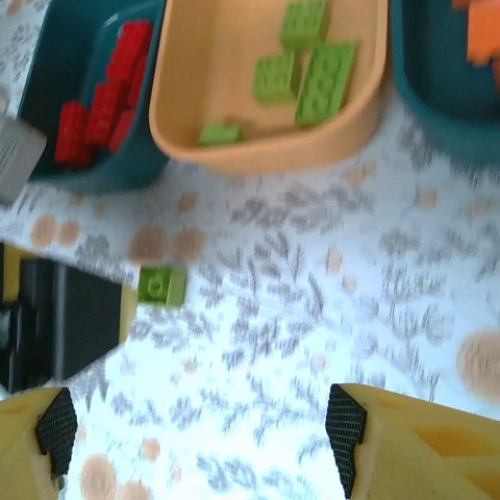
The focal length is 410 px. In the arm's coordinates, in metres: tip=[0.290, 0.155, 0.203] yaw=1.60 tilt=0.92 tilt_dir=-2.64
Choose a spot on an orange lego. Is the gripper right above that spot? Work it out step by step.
Orange lego: at (498, 21)
Where the gripper would land: (358, 397)
Offset right in the picture ~ 0.115 m
Offset up in the picture ~ 0.204 m
Picture right, in the arm's axes = (cos(yaw), sin(yaw)) = (cos(1.60), sin(1.60)) = (-0.029, 1.000)
Picture up, in the arm's axes = (-sin(yaw), cos(yaw)) = (-1.000, -0.029)
Move = offset right * picture right + offset up * picture up = 0.115 * (-0.029, 1.000) + 0.204 * (-1.000, -0.029) = (-0.207, 0.109) m
Target = tip + move = (0.290, 0.155) + (-0.207, 0.109) = (0.083, 0.264) m
Length of the move = sqrt((-0.207)**2 + 0.109**2) = 0.234 m
Lined up (within 0.02 m)? 0.234 >= 0.02, so no
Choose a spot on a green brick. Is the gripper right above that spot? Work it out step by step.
Green brick: at (331, 63)
Where the gripper would land: (358, 397)
Offset right in the picture ~ 0.021 m, after correcting for the viewing angle (in raw pixels, the point is left of the landing spot)
Offset up in the picture ~ 0.231 m
Picture right, in the arm's axes = (cos(yaw), sin(yaw)) = (cos(1.60), sin(1.60)) = (-0.029, 1.000)
Picture up, in the arm's axes = (-sin(yaw), cos(yaw)) = (-1.000, -0.029)
Move = offset right * picture right + offset up * picture up = 0.021 * (-0.029, 1.000) + 0.231 * (-1.000, -0.029) = (-0.232, 0.014) m
Target = tip + move = (0.290, 0.155) + (-0.232, 0.014) = (0.058, 0.169) m
Length of the move = sqrt((-0.232)**2 + 0.014**2) = 0.232 m
Lined up (within 0.02 m)? 0.232 >= 0.02, so no
